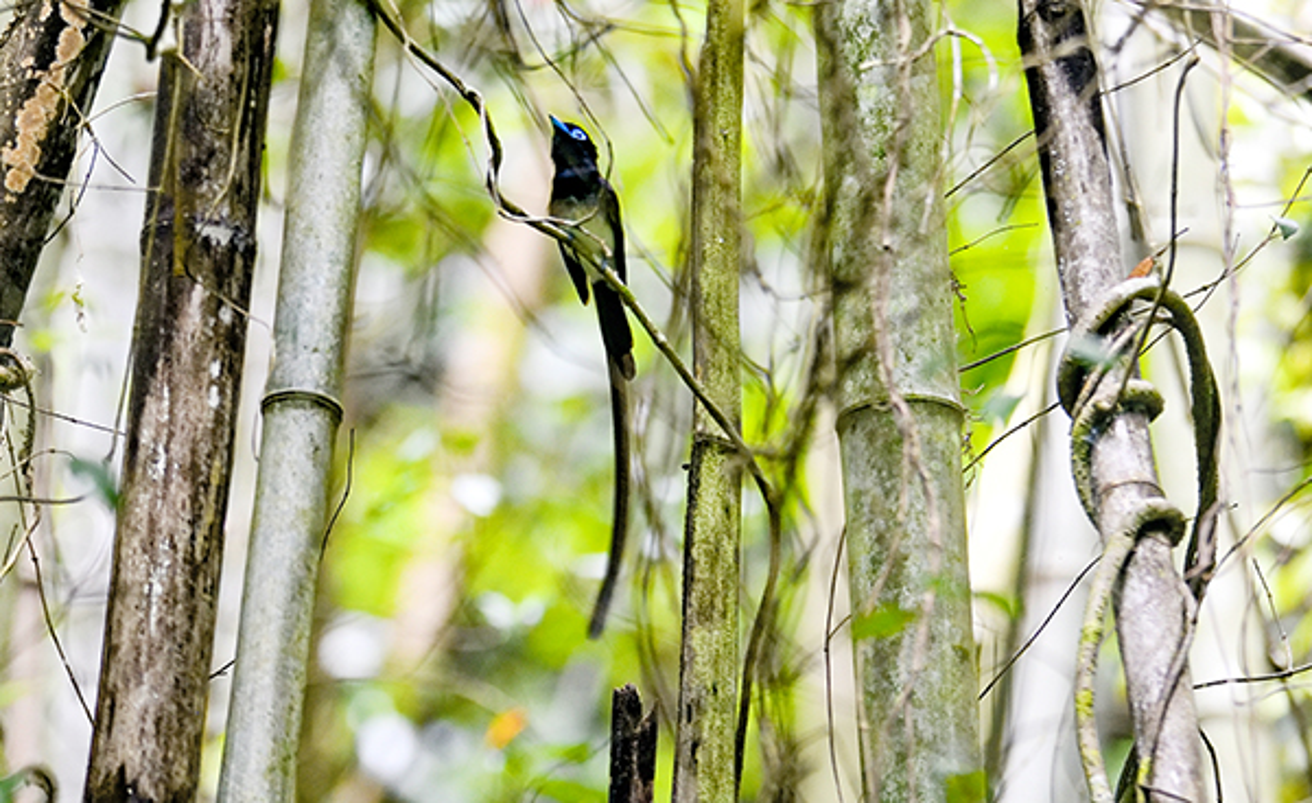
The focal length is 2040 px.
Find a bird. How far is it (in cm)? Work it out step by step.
Pixel: (587, 278)
Edges: (574, 125), (600, 633)
Span in pixels = sqrt((600 - 574)^2 + (633 - 125)^2) = 509 px
Physical span: about 35.0 cm
Distance = focal length * physical span / span in pixels = 2040 * 35.0 / 509 = 140.3 cm
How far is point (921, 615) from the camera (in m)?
0.92
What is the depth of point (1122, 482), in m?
0.92
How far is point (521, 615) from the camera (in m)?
1.38
